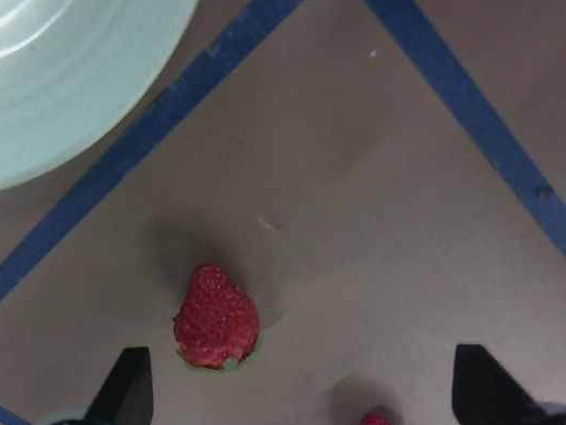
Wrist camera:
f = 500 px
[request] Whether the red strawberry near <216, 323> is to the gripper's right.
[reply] No
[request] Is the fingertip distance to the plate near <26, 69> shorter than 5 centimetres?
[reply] No
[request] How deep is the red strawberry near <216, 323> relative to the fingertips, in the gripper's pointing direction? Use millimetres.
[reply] 11 millimetres
